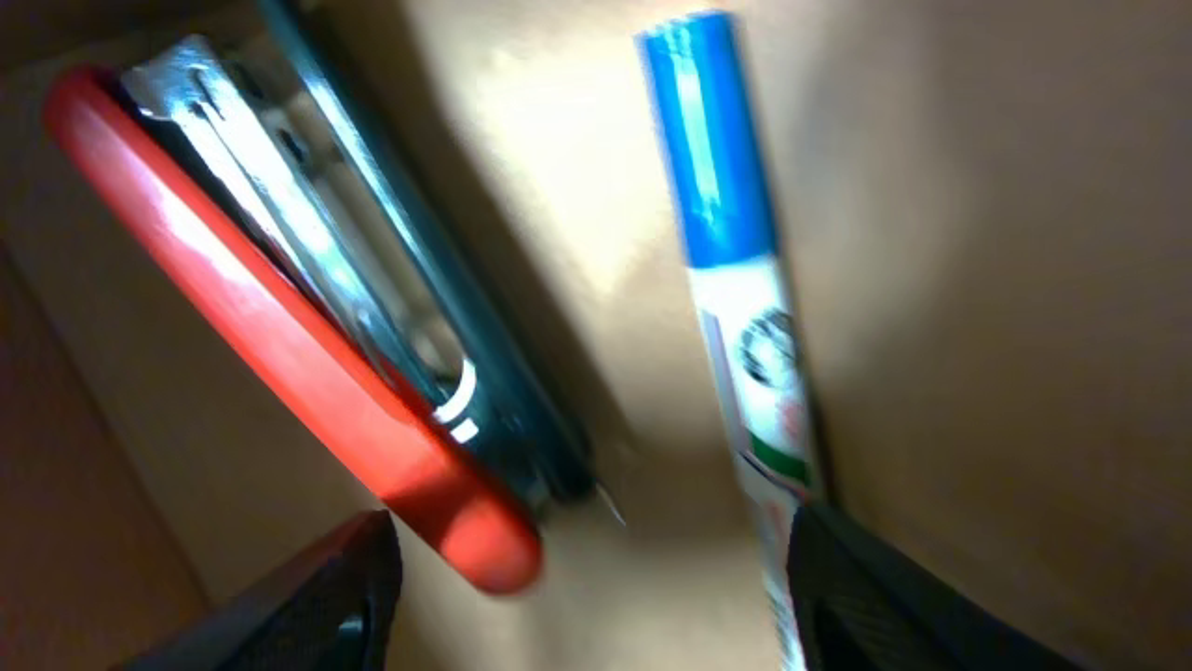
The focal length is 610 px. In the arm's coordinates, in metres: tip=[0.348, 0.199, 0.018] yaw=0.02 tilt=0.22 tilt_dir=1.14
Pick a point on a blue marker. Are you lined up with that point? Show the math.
Blue marker: at (690, 47)
Spot straight below the gripper: (582, 506)
Offset right in the picture ≈ 0.017 m
Offset up in the picture ≈ 0.077 m
Picture right, in the arm's axes = (cos(yaw), sin(yaw)) = (cos(0.02), sin(0.02)) = (1.000, 0.020)
Picture up, in the arm's axes = (-sin(yaw), cos(yaw)) = (-0.020, 1.000)
Move = offset right × picture right + offset up × picture up = 0.017 × (1.000, 0.020) + 0.077 × (-0.020, 1.000) = (0.015, 0.077) m
New position = tip + move = (0.348, 0.199) + (0.015, 0.077) = (0.363, 0.276) m
Distance to move = √(0.015² + 0.077²) = 0.078 m
Lined up (within 0.02 m)? 0.078 ≥ 0.02, so no
